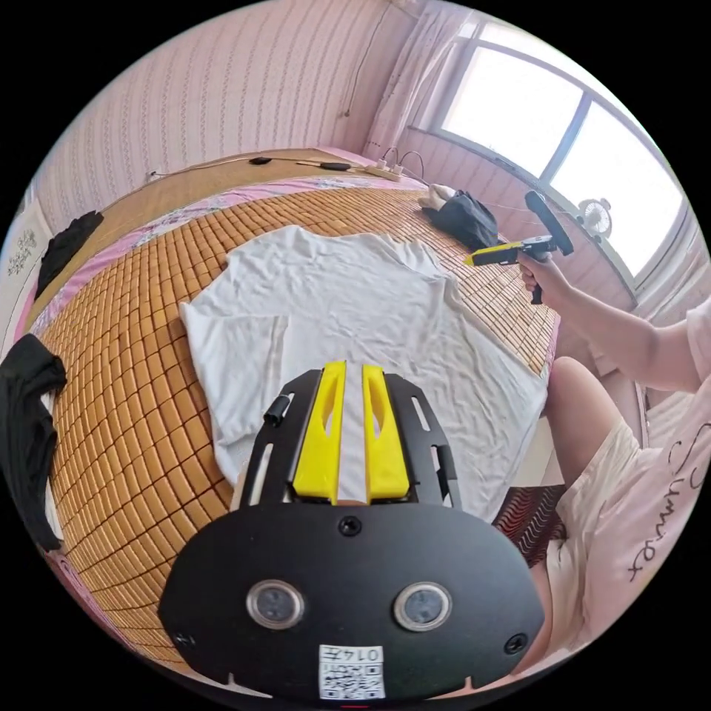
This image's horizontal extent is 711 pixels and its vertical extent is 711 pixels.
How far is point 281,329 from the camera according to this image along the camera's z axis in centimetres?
28.8

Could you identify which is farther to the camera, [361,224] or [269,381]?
[361,224]

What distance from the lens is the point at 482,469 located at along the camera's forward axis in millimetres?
243

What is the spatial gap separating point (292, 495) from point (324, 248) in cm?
43.3

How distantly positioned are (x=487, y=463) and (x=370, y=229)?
1.840 ft

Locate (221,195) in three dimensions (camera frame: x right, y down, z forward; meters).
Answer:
(-0.457, -0.561, 0.477)

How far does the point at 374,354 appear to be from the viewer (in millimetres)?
299

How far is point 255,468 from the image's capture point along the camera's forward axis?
0.208 feet

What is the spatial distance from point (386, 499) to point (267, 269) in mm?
387

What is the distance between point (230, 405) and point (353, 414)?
0.153m

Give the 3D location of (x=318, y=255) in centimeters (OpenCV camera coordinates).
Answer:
(-7.5, -20.8, 37.6)

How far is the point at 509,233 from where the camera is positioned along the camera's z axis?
3.637ft

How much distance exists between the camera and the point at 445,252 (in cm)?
51.1

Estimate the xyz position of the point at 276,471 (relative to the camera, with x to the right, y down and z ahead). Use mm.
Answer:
(-27, 37, 63)

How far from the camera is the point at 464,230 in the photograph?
0.551 meters

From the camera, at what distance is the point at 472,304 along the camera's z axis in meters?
0.415

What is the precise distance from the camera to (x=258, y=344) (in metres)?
0.269

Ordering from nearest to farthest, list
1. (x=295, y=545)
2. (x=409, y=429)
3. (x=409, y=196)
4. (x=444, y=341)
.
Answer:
(x=295, y=545) → (x=409, y=429) → (x=444, y=341) → (x=409, y=196)

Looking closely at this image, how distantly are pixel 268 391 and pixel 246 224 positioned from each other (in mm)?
432

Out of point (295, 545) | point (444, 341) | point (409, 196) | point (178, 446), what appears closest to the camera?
point (295, 545)

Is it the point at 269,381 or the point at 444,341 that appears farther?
the point at 444,341

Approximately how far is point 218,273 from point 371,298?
11.27 inches
